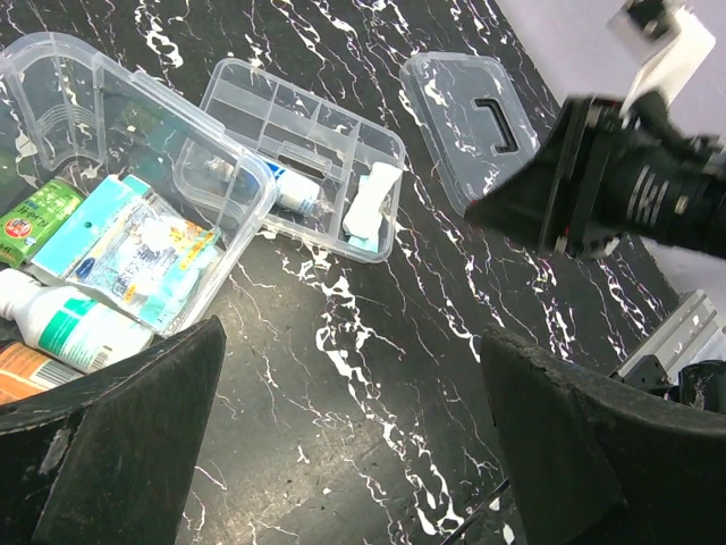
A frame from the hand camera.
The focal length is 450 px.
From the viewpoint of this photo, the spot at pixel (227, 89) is 0.432 m away.
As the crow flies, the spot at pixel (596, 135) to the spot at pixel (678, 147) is 0.043 m.
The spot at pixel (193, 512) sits 0.312 m from the camera.
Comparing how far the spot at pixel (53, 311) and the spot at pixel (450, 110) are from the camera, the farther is the spot at pixel (450, 110).
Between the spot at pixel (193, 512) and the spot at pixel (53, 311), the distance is 0.167 m.
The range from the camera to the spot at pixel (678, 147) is 0.245 m.
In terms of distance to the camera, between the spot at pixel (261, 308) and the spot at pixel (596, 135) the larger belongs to the spot at pixel (261, 308).
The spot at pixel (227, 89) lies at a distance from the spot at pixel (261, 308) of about 0.221 m.
